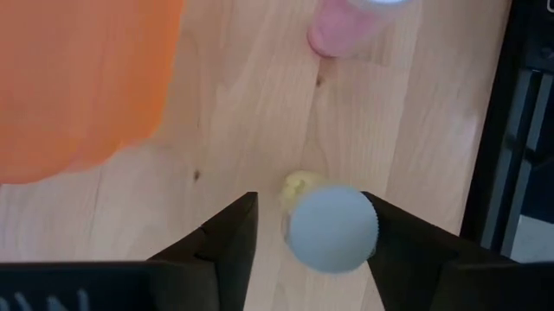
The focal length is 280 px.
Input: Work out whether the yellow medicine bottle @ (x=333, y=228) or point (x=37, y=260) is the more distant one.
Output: point (x=37, y=260)
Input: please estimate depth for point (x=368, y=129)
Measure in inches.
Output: roughly 5.7 inches
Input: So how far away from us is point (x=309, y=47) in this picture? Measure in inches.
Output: roughly 5.5 inches
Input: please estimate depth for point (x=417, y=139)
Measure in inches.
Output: roughly 5.8 inches
